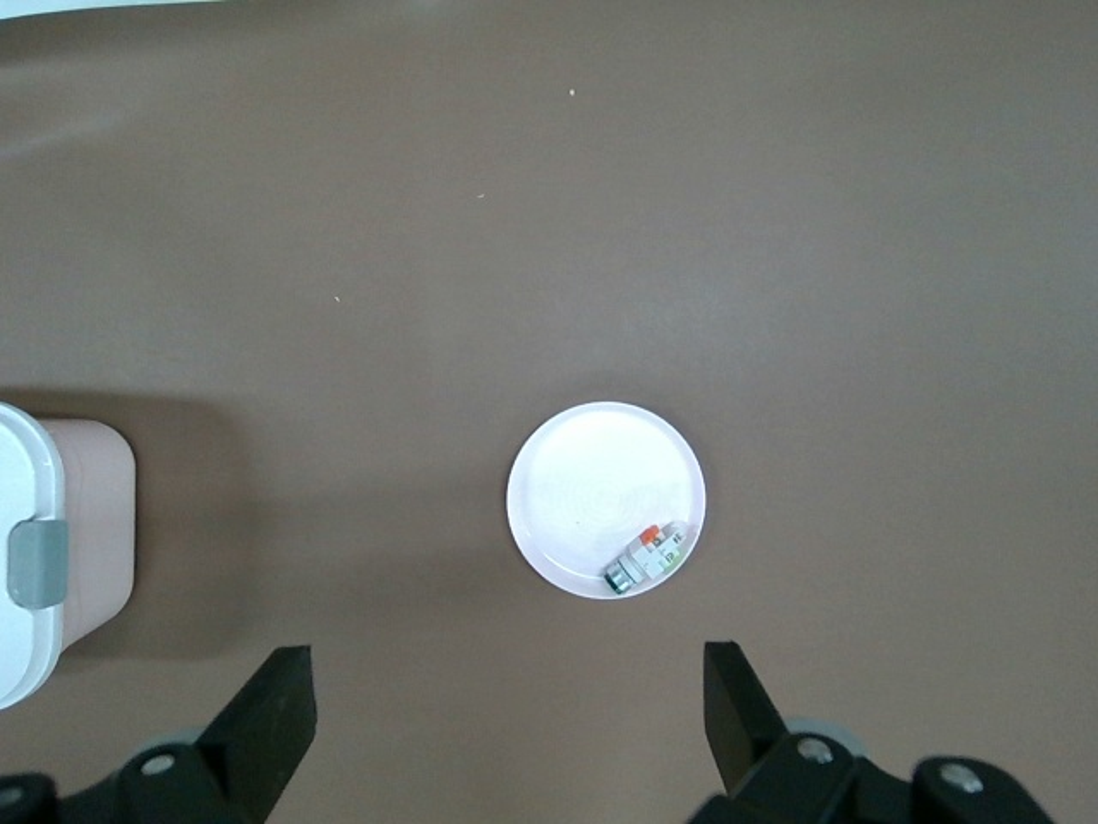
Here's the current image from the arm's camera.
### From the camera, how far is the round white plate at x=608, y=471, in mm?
629 millimeters.

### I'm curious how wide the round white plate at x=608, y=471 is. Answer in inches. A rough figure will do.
7 inches.

